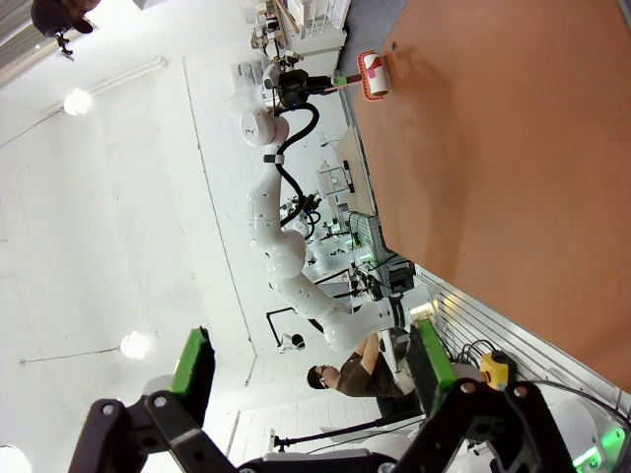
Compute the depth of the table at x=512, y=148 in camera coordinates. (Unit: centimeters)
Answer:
about 41.4 centimeters
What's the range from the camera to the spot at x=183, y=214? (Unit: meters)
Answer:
about 3.572 meters
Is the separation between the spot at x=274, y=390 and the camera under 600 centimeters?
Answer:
yep
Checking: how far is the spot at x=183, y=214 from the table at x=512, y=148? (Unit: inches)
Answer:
about 140.6 inches
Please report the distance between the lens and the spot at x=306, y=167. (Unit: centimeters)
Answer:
about 385.2 centimeters
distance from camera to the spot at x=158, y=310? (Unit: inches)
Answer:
about 142.7 inches
